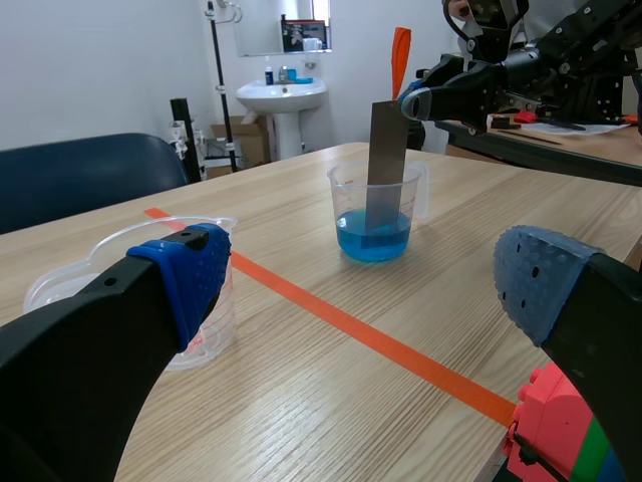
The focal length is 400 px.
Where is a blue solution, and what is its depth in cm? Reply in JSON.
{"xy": [384, 243], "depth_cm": 39.5}
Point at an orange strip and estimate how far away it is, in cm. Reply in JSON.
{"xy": [477, 397], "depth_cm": 24.8}
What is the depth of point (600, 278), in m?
0.075
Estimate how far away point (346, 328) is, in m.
0.315
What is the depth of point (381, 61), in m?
2.287
